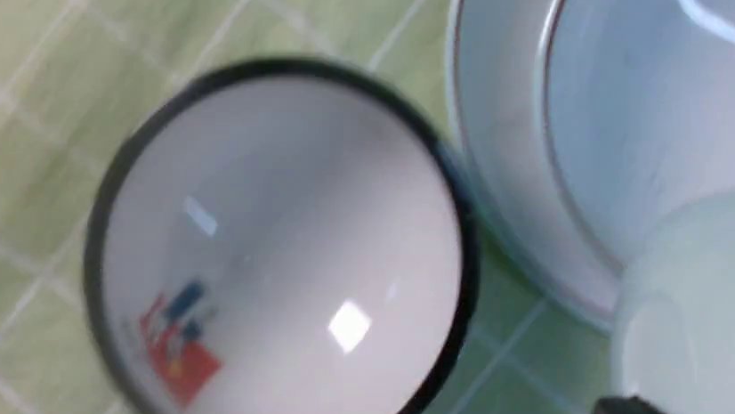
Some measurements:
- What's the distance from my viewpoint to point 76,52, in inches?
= 10.9
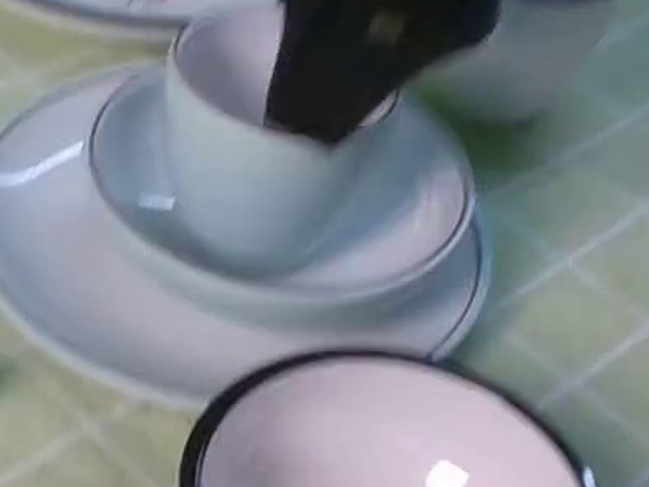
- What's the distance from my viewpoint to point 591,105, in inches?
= 24.8
